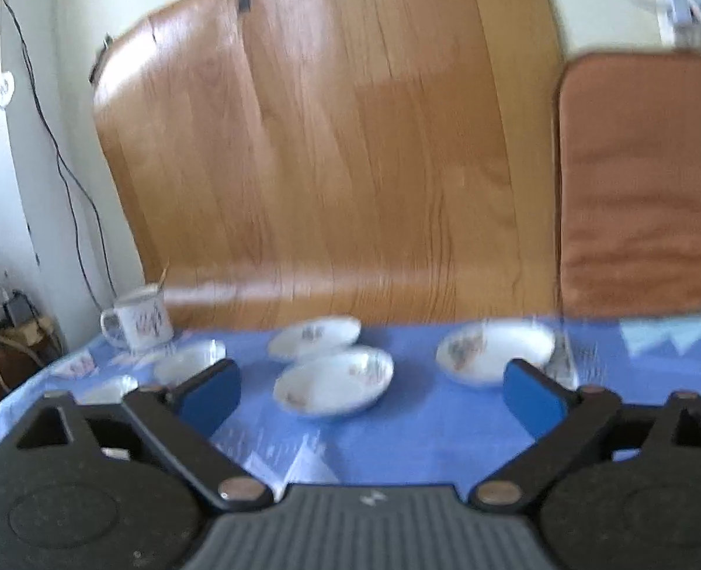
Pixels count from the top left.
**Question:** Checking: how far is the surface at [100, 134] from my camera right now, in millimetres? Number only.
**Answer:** 689

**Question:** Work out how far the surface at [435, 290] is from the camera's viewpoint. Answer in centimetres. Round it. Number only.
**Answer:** 57

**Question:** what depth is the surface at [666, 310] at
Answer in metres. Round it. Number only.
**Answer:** 0.39

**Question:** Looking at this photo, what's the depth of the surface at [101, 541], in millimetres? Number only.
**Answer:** 43

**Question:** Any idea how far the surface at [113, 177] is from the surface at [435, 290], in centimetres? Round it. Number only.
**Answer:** 62

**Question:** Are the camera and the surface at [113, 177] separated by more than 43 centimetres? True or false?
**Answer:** true

